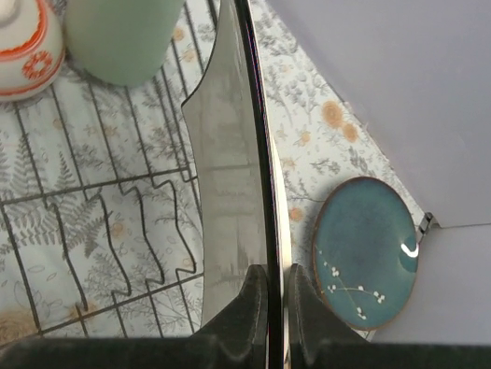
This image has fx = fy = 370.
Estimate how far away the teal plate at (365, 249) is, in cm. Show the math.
Physical span ≈ 21.3 cm
Edge pixels: (365, 177), (365, 330)
Span in pixels = 330 - 177 = 153 px
Depth = focal length · physical span / span in pixels = 370 · 21.3 / 153 = 51.5 cm
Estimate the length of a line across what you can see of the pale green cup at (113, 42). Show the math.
Physical span ≈ 8.6 cm
Edge pixels: (66, 42), (169, 42)
Span in pixels = 169 - 66 = 103 px
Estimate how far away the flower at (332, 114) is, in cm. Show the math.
Physical span ≈ 3.9 cm
Edge pixels: (332, 101), (332, 127)
Span in pixels = 127 - 101 = 26 px
Depth = focal length · physical span / span in pixels = 370 · 3.9 / 26 = 55.5 cm
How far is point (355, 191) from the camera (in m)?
0.516
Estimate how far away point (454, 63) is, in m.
0.435
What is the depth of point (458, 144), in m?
0.520
